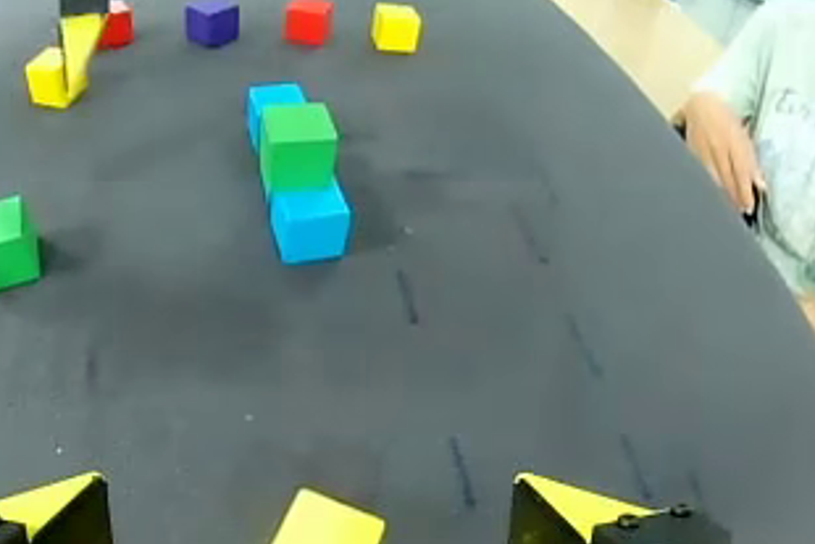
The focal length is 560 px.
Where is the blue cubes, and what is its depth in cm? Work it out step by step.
Pixel: (308, 227)
Edges: (275, 232), (349, 216)
Size in pixels = sqrt((349 - 275)**2 + (232 - 216)**2) = 76 px
Actual size ~ 3.4 cm
Depth = focal length * actual size / size in pixels = 560 * 3.4 / 76 = 25.1 cm
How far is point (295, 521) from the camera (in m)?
0.16
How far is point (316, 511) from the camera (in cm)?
16.3
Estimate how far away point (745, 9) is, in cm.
264.8
